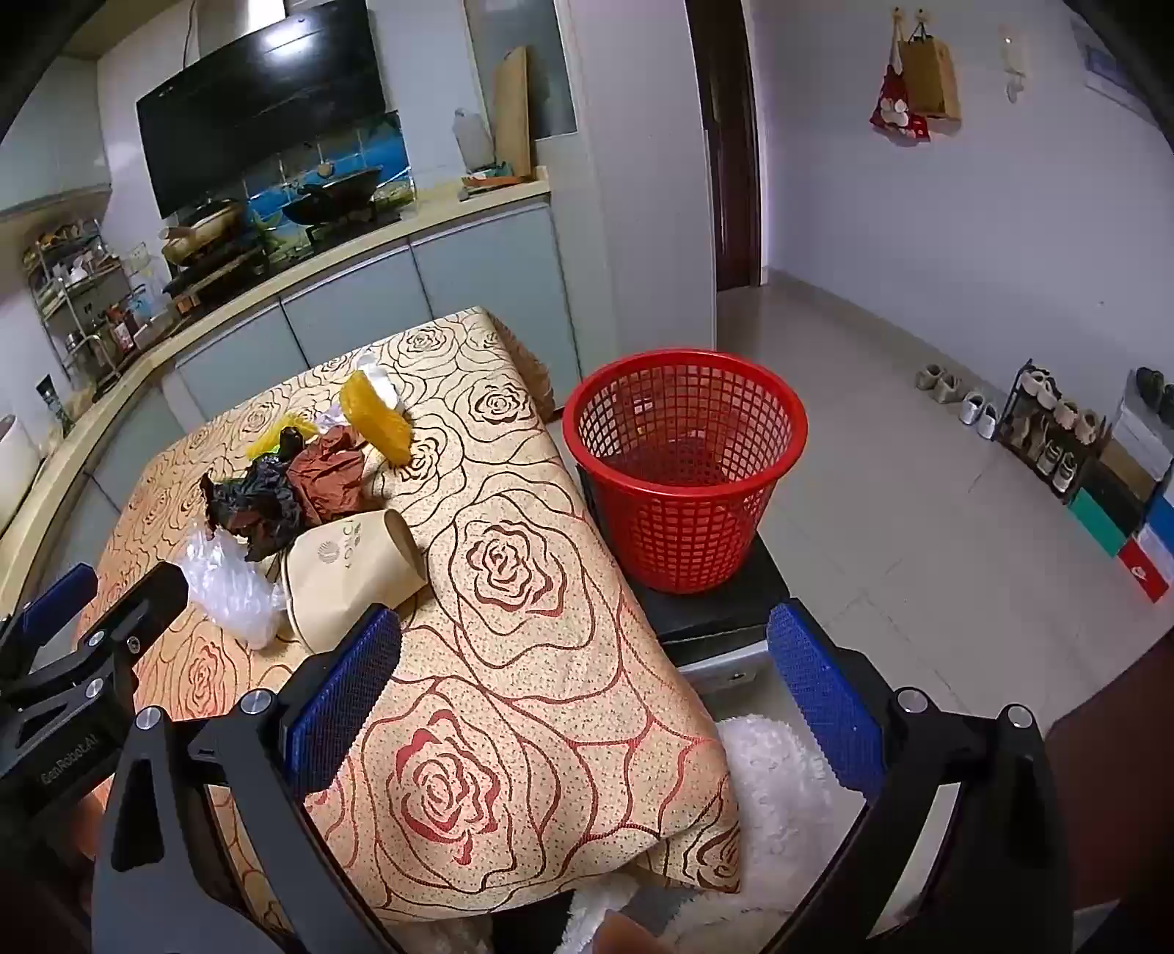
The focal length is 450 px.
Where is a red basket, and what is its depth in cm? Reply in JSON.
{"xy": [682, 442], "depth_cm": 49.9}
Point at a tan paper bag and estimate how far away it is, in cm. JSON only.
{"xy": [348, 564], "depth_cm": 24.0}
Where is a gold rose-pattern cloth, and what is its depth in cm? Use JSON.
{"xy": [536, 750], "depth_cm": 19.0}
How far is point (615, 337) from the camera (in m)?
1.094
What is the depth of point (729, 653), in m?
0.487
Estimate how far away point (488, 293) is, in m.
1.127
